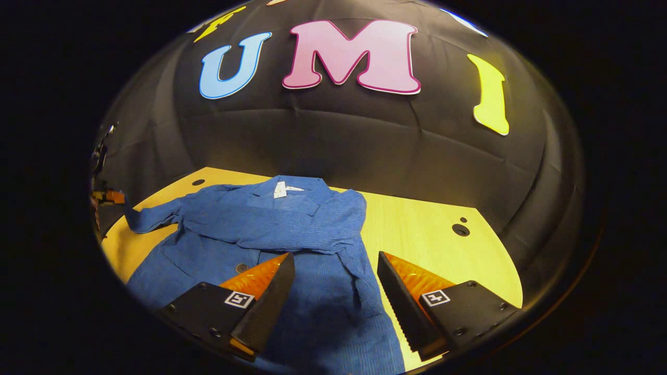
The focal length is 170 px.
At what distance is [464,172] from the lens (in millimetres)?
374

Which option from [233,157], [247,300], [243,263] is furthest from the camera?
[233,157]

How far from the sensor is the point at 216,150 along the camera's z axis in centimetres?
51.5

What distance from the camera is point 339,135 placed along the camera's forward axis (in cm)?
40.7

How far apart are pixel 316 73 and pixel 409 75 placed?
229 millimetres

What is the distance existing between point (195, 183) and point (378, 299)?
0.67 metres

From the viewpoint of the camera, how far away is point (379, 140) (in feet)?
1.28

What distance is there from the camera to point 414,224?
1.152 ft

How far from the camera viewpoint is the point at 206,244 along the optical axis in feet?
0.77

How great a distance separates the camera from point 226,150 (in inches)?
19.99

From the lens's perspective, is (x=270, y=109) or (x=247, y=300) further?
(x=270, y=109)

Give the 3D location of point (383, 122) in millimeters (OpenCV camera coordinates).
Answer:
(117, -193, 359)

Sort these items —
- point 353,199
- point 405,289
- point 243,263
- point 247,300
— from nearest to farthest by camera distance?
1. point 247,300
2. point 405,289
3. point 243,263
4. point 353,199

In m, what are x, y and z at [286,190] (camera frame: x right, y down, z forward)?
(-0.134, -0.003, 0.443)

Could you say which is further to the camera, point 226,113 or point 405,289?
point 226,113

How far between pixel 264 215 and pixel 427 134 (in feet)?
1.45

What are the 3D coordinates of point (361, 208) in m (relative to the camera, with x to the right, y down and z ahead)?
(0.056, 0.041, 0.358)

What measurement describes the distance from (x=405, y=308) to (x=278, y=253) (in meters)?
0.23

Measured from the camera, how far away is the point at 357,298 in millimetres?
184

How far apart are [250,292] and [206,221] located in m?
0.32

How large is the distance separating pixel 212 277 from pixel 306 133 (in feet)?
1.43

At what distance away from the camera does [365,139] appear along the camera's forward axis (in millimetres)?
399

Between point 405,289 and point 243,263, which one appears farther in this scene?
point 243,263
